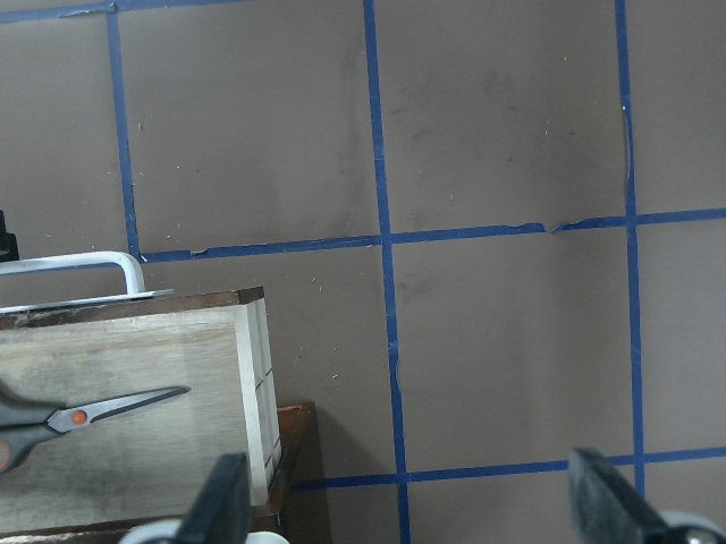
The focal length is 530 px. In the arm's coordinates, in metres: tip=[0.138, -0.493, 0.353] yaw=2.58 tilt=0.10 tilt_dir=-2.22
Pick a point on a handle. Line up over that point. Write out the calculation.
Handle: at (18, 441)
Going straight down, the gripper lands at: (378, 330)
Gap right in the picture: about -0.266 m
Gap up in the picture: about -0.060 m
Picture right, in the arm's axes = (cos(yaw), sin(yaw)) = (cos(2.58), sin(2.58)) = (-0.846, 0.533)
Picture up, in the arm's axes = (-sin(yaw), cos(yaw)) = (-0.533, -0.846)
Move = gap right * picture right + gap up * picture up = -0.266 * (-0.846, 0.533) + (-0.060) * (-0.533, -0.846) = (0.257, -0.091) m
New position = tip + move = (0.138, -0.493) + (0.257, -0.091) = (0.395, -0.584) m
Distance to move = sqrt(0.257^2 + (-0.091)^2) = 0.273 m
Lined up before moving (within 0.02 m)? 0.273 >= 0.02, so no
